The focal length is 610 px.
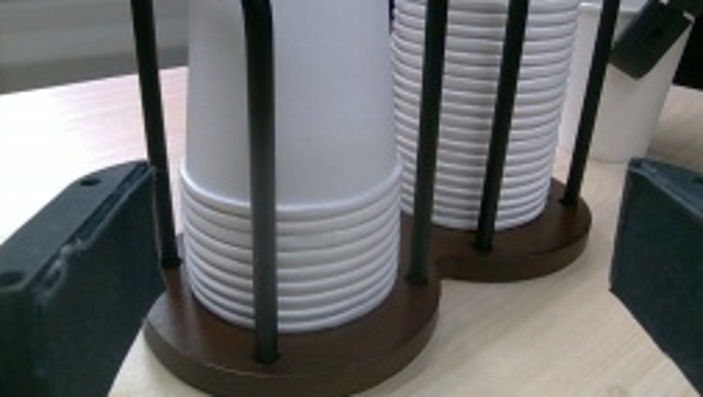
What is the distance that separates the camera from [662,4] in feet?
0.982

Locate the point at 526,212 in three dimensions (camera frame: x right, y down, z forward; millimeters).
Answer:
(74, 5, 259)

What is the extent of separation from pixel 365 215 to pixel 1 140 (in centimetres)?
28.4

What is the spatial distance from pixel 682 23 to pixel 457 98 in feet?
0.494

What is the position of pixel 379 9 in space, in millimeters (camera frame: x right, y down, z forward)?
(8, -56, 174)

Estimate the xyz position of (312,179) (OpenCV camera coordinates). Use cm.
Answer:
(-1.1, -0.6, 17.4)

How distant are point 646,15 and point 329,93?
21.9 centimetres

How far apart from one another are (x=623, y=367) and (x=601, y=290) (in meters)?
0.045

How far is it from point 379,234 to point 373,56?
5.7 centimetres

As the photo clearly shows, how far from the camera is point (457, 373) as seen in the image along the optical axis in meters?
0.196

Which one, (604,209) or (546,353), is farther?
(604,209)

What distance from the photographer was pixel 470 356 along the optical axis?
0.669 feet

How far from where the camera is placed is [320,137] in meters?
0.171

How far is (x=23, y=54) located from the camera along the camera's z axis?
57.22 inches

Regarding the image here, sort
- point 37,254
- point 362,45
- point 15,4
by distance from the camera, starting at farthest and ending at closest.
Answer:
1. point 15,4
2. point 362,45
3. point 37,254

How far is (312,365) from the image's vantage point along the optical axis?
0.181m

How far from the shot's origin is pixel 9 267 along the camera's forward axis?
6.8 cm

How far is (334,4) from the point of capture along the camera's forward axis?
6.29 inches

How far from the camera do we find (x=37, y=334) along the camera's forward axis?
66mm

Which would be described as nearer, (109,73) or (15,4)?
(15,4)

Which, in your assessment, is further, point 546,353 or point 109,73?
point 109,73

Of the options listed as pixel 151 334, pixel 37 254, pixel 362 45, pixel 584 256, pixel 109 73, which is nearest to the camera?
pixel 37 254

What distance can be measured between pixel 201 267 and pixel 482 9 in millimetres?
134
